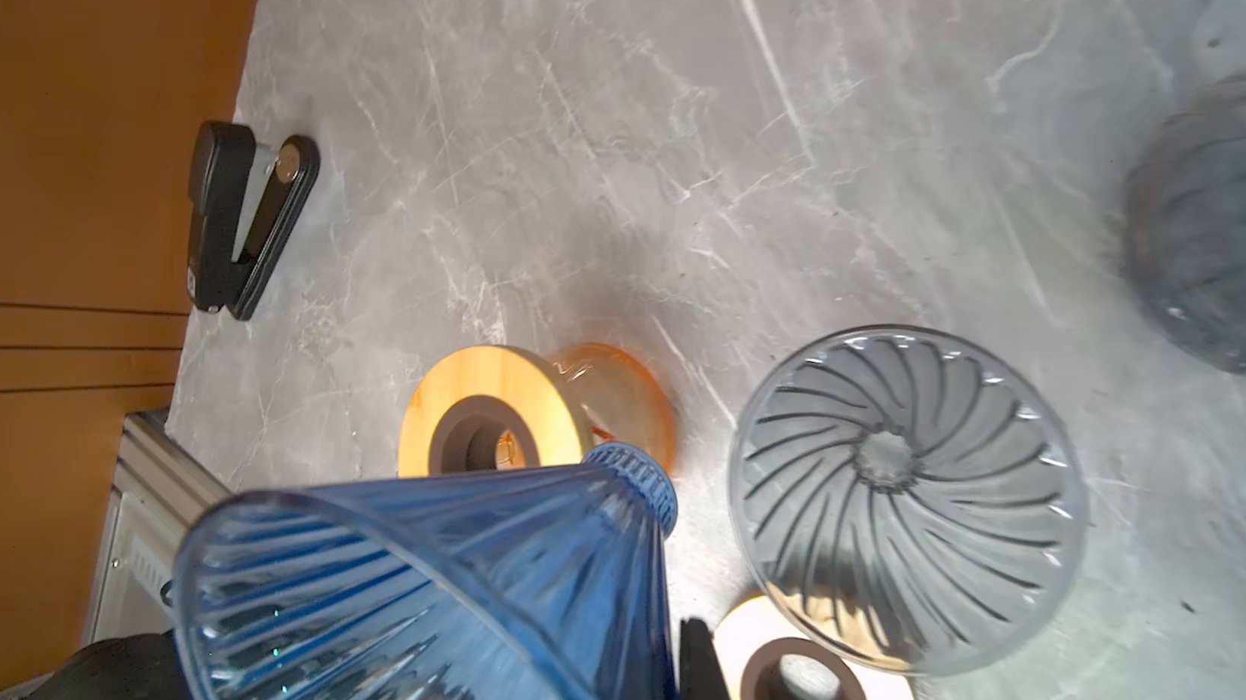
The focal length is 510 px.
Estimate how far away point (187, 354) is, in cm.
47.1
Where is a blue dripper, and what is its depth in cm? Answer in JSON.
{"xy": [422, 631], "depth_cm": 11.5}
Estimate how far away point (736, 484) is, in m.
0.193
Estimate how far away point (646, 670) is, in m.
0.075
